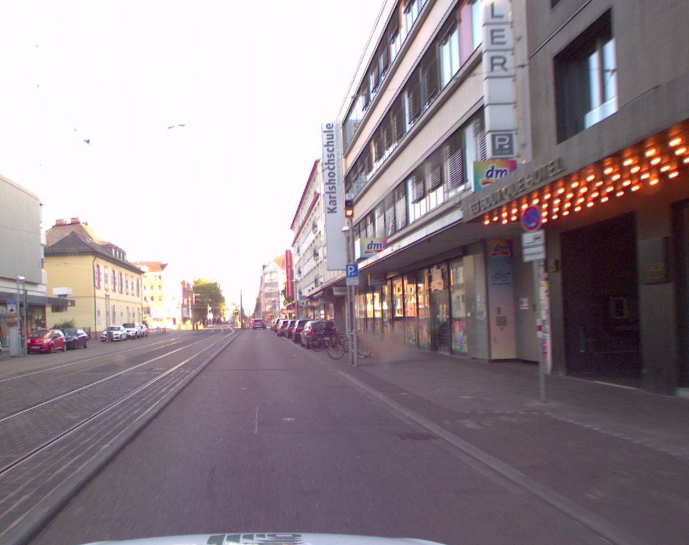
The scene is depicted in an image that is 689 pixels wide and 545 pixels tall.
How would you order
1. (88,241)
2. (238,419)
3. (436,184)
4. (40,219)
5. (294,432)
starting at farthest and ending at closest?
(88,241)
(40,219)
(436,184)
(238,419)
(294,432)

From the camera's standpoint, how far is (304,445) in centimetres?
700

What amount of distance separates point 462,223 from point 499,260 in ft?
11.9

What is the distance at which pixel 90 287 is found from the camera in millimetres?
55573

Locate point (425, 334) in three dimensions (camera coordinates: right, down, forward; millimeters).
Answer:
(2907, 2417, 22955)

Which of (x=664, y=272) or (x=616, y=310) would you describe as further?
(x=616, y=310)

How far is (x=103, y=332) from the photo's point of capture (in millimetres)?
58342

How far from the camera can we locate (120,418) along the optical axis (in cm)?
820

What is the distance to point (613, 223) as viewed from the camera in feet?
40.2

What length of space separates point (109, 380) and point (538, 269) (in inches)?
428

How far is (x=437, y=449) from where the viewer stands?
701cm

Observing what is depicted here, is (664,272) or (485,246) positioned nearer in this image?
(664,272)

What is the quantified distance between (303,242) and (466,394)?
64800 mm

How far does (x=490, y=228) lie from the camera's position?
15057mm

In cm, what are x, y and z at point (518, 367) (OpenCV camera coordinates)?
(430, 248, 1574)

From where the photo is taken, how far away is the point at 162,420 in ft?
27.7

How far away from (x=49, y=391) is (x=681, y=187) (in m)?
12.4

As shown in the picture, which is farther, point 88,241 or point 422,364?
point 88,241

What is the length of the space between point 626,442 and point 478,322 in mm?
10836

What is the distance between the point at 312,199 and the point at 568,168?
2127 inches

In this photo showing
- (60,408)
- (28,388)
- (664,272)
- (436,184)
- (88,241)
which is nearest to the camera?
(60,408)

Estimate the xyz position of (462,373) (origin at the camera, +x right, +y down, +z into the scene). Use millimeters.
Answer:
(2807, 2534, 15062)

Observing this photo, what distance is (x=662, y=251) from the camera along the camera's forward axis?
10.3m
